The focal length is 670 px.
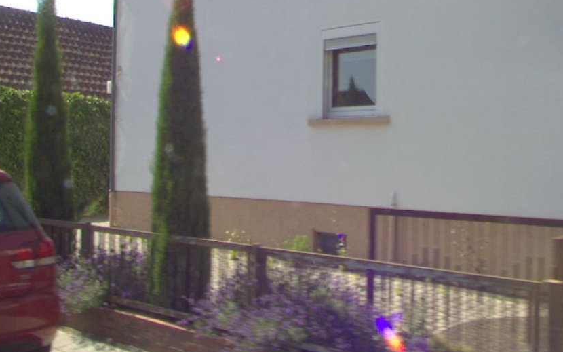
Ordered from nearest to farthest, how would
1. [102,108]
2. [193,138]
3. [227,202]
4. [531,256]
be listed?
[193,138], [531,256], [227,202], [102,108]

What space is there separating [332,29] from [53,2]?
401 centimetres

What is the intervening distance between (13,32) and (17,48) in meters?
0.68

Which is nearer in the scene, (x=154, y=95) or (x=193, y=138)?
(x=193, y=138)

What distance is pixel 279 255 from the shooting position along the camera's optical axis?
372 inches

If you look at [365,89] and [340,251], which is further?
[365,89]

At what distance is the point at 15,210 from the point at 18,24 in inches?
609

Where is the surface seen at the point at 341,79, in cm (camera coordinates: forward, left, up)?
(949, -85, 133)

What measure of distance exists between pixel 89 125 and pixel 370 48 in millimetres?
10143

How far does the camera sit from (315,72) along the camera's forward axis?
30.8 feet

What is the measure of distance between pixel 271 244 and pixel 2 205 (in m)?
5.67

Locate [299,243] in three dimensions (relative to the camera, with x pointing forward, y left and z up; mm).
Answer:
(9280, -239, -885)

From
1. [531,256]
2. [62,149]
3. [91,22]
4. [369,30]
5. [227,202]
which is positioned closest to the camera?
[62,149]

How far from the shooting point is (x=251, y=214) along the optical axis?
10220 millimetres

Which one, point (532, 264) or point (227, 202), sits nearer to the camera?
point (532, 264)

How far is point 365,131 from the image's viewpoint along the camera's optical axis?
8.88 metres

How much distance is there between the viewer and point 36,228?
4.39m

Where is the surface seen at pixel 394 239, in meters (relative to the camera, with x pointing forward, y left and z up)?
(8.45, -1.41, -0.76)

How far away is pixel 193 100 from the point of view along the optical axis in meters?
5.30

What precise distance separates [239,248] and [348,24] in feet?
11.5

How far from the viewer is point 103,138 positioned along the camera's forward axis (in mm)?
17731

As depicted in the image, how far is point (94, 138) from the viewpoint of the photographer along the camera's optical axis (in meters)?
17.5

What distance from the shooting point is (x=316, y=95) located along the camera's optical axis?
370 inches
